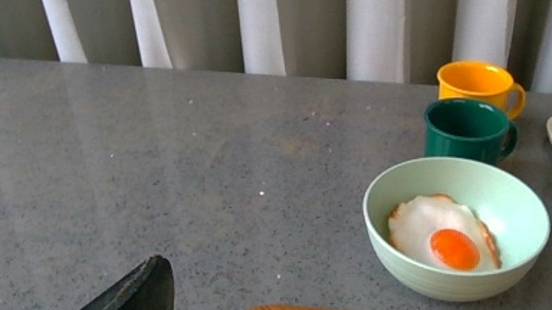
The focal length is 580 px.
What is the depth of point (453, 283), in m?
0.35
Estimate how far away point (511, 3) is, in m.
0.63
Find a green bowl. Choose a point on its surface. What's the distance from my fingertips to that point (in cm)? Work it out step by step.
Where the fingertips would meet: pixel (397, 277), depth: about 10.2 cm
Green bowl: pixel (512, 211), depth: about 43.1 cm
Ahead = object depth - fingertip depth = 43.1 - 10.2 = 32.9 cm
Right of the fingertips: about 11.6 cm
Down from the fingertips: about 2.0 cm
Straight-line distance = sqrt(ahead^2 + right^2 + down^2) = sqrt(32.9^2 + 11.6^2 + 2.0^2) = 34.9 cm
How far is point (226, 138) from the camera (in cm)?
58.4
